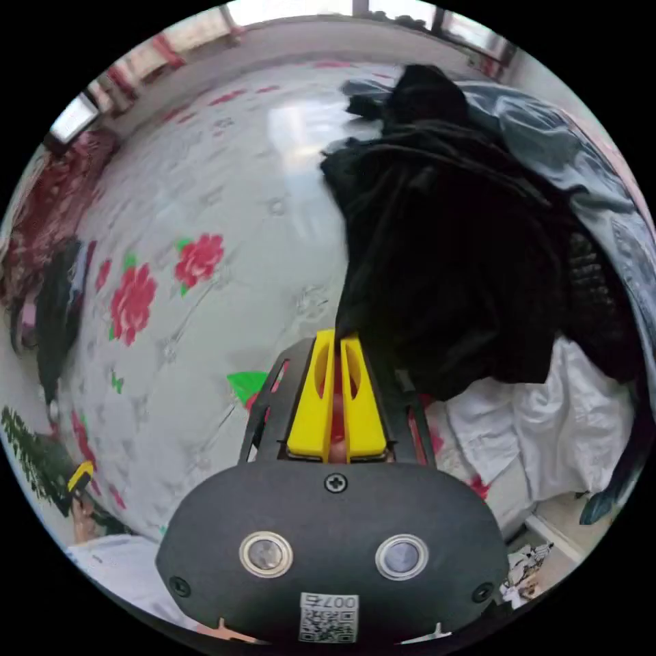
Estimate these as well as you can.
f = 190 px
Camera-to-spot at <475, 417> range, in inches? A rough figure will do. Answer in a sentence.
The spot at <475, 417> lies at roughly 4 inches from the camera.
